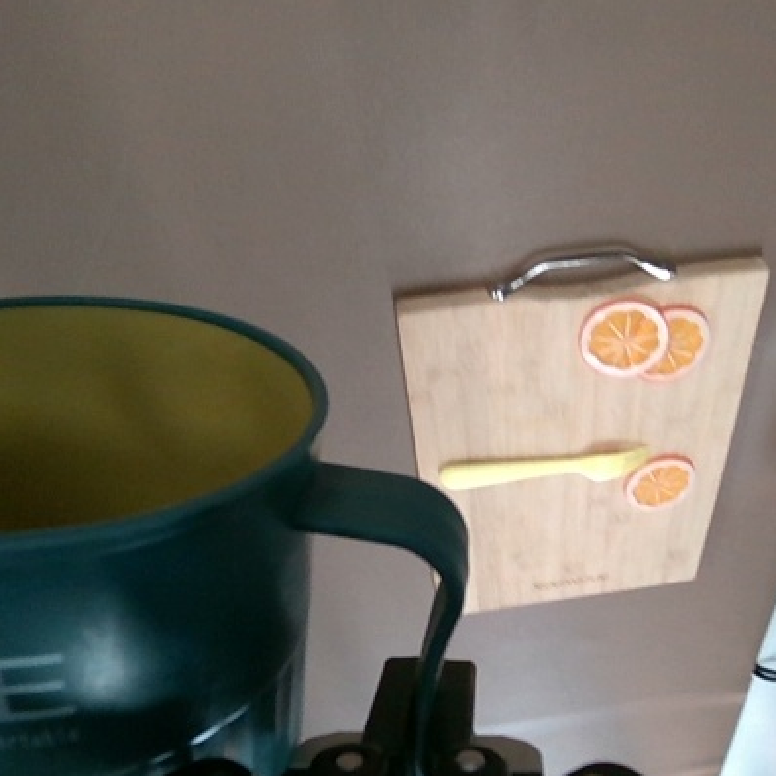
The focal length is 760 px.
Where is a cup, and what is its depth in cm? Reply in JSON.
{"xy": [87, 490], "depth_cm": 15.2}
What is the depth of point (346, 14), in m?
0.364
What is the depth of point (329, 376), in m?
0.509
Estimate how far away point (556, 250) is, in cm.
46.7
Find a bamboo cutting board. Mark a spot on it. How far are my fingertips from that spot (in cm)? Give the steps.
Where the fingertips would meet: pixel (427, 732), depth ≈ 16.4 cm
Bamboo cutting board: pixel (501, 386), depth ≈ 51.4 cm
Forward = object depth − fingertip depth = 51.4 − 16.4 = 35.0 cm
Right of the fingertips ≈ 2.8 cm
Down from the fingertips ≈ -10.1 cm
Straight-line distance = √(forward² + right² + down²) = √(35.0² + 2.8² + (-10.1)²) = 36.5 cm
